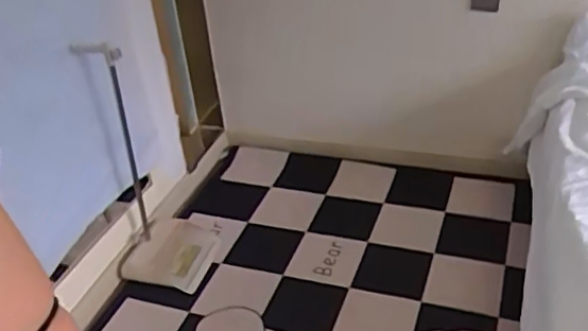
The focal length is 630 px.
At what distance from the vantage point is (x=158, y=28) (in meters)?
2.104

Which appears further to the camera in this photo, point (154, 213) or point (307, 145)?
point (307, 145)

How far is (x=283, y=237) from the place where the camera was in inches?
83.38

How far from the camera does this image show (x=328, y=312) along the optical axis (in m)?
1.858

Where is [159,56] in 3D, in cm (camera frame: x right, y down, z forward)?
(-45.4, -36.8, 212.3)

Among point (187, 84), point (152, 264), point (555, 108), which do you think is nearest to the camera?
point (555, 108)

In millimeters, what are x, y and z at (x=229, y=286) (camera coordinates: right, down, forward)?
(-199, 377, 1950)

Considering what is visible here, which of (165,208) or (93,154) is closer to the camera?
(93,154)

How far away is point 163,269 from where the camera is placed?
201.5cm

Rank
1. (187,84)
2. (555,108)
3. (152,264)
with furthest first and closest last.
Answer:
(187,84) > (152,264) > (555,108)

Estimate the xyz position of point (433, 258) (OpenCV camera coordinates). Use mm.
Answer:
(429, 285, 1929)

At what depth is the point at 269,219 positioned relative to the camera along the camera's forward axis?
219.1 cm

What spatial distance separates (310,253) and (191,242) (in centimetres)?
40.9

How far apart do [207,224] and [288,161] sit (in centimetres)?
48.3

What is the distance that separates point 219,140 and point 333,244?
0.808 meters

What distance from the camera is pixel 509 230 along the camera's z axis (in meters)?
2.056

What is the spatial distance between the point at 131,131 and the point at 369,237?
0.823 m

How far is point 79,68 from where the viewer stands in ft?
5.733

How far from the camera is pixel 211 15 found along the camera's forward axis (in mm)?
2334

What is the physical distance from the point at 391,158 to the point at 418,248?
1.449 feet

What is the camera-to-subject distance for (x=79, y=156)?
1945 millimetres

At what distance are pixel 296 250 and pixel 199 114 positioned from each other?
0.809 m
